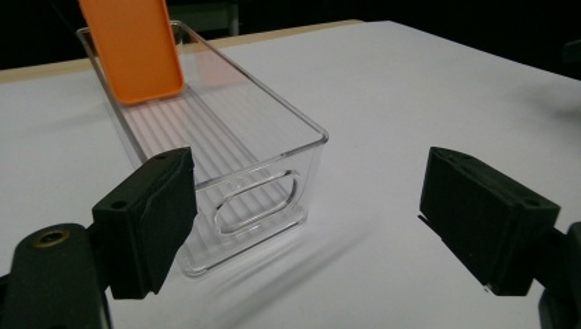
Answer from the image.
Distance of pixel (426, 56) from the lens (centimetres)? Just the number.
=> 53.1
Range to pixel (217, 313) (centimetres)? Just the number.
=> 16.4
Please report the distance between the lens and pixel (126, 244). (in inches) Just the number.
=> 2.7
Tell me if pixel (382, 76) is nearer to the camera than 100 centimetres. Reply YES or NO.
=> YES
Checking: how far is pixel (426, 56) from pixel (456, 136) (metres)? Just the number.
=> 0.264
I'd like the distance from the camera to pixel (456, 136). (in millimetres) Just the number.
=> 331
